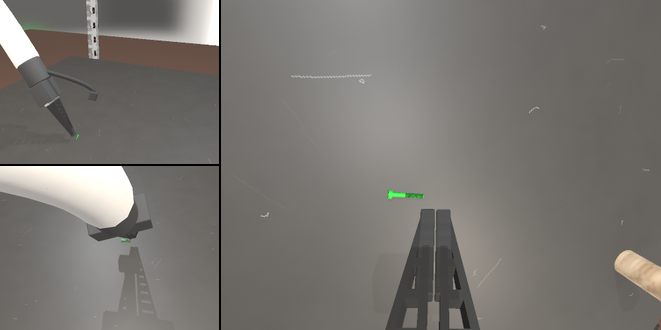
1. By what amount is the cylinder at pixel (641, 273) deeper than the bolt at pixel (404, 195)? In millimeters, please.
55 millimeters
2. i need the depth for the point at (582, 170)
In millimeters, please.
169 millimeters
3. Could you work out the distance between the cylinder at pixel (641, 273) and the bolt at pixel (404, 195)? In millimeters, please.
214 millimeters
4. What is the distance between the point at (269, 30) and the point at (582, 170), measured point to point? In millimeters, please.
212 millimeters
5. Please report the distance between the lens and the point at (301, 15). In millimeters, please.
100 millimeters
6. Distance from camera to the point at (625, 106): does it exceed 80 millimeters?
yes
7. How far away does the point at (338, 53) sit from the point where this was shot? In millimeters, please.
107 millimeters
